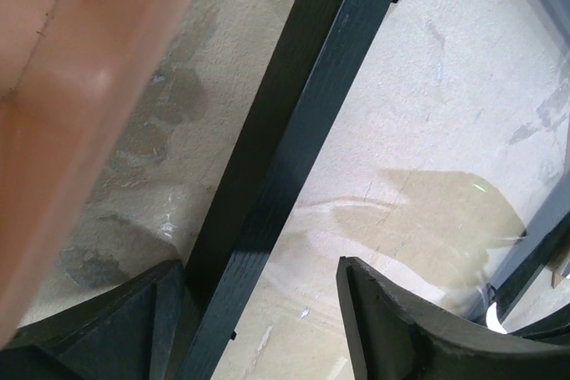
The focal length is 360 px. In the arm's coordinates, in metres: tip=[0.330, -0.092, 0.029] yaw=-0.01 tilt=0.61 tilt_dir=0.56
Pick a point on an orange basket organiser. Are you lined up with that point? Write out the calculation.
Orange basket organiser: at (4, 167)
Where the gripper would land if it went straight down: (257, 260)
Error right in the image ~ -0.074 m
Error up in the image ~ 0.054 m
Image right, in the arm's axes = (cos(yaw), sin(yaw)) = (cos(-0.01), sin(-0.01)) = (1.000, -0.010)
Image up, in the arm's axes = (-sin(yaw), cos(yaw)) = (0.010, 1.000)
Move = error right * image right + error up * image up = -0.074 * (1.000, -0.010) + 0.054 * (0.010, 1.000) = (-0.073, 0.055) m
Target = tip + move = (0.330, -0.092) + (-0.073, 0.055) = (0.257, -0.037) m
Length of the move = sqrt((-0.073)**2 + 0.055**2) = 0.091 m
Lined up (within 0.02 m)? 0.091 >= 0.02, so no
